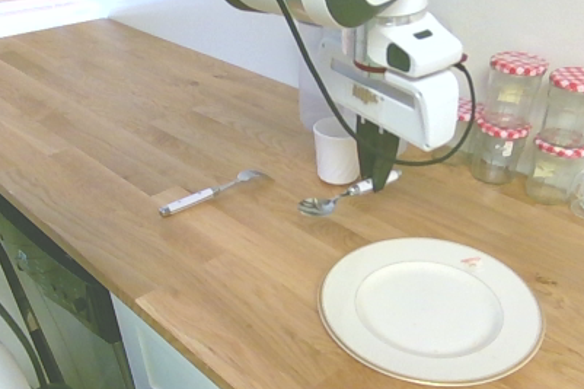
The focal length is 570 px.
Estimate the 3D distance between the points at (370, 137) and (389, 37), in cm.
14.4
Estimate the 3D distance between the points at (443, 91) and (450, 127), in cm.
4.3
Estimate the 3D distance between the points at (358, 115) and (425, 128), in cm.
12.2
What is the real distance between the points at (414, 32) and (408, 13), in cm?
1.9
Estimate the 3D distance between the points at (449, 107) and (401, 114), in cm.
5.2
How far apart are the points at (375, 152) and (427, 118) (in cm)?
11.8
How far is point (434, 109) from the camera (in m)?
0.579
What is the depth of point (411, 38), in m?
0.568
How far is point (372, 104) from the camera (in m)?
0.648
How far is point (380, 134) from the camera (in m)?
0.668
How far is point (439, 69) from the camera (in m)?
0.564
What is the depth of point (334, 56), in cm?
66.8
